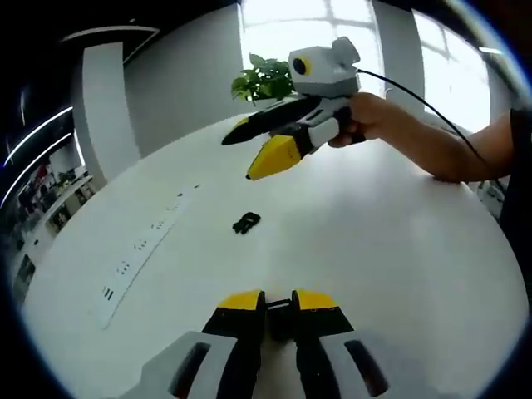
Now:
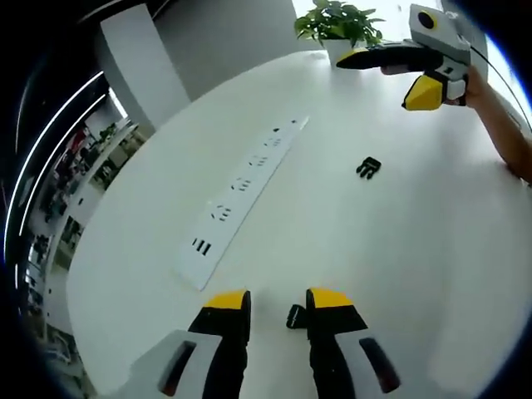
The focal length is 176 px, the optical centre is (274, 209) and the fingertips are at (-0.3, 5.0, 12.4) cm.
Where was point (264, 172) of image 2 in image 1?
[159, 234]
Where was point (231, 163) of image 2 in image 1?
[140, 226]
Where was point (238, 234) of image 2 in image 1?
[133, 285]
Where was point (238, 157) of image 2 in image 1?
[145, 220]
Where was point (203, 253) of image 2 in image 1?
[108, 298]
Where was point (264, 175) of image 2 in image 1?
[158, 237]
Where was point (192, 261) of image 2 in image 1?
[100, 304]
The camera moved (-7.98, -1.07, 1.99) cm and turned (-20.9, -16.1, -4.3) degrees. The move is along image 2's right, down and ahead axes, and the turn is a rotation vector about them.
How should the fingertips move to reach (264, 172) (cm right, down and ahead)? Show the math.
Match in image 1: (159, 234)
Lens distortion: too large to triangulate
Depth ≈ 20.8 cm
Right of the camera = (x - centre x) * depth / focal length = (264 - 274) * 20.8 / 176 = -1.2 cm
Down from the camera = (y - centre y) * depth / focal length = (172 - 209) * 20.8 / 176 = -4.4 cm
Offset = (right, down, depth) - fingertips = (-1.2, -4.4, 20.8) - (-0.3, 5.0, 12.4) = (-0.9, -9.4, 8.4) cm
Between the fingers? no
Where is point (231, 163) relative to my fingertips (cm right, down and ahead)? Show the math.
Match in image 1: (140, 226)
Lens distortion: too large to triangulate
Depth ≈ 23.6 cm
Right of the camera ≈ -6.0 cm
Down from the camera ≈ -6.4 cm
Offset = (right, down, depth) - fingertips = (-6.0, -6.4, 23.6) - (-0.3, 5.0, 12.4) = (-5.7, -11.4, 11.2) cm
Between the fingers? no
